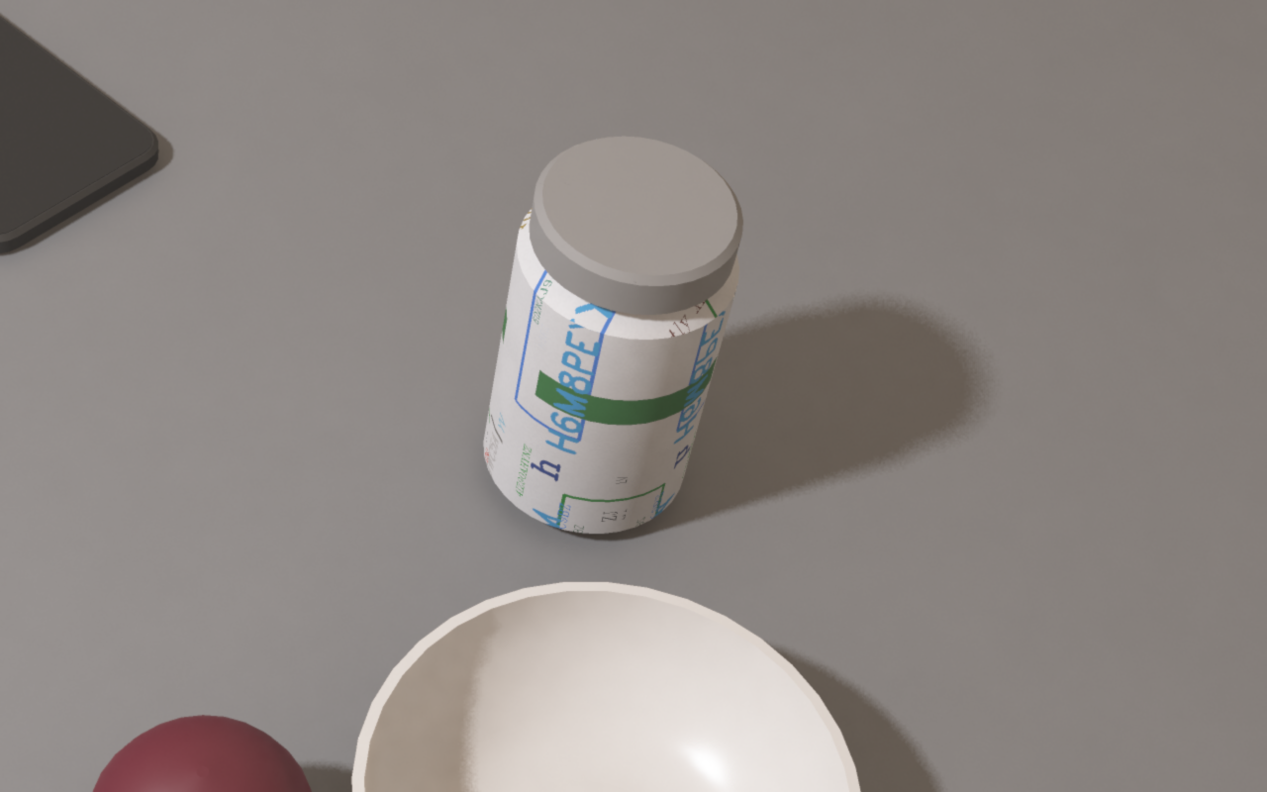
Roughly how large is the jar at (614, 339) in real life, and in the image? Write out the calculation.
Real size ≈ 11.9 cm
Edge pixels: (582, 531), (648, 139)
Apparent size = sqrt((648 - 582)^2 + (531 - 139)^2) = 398 px
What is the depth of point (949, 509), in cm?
67.5
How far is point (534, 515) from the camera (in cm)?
63.8
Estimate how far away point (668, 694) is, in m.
0.593
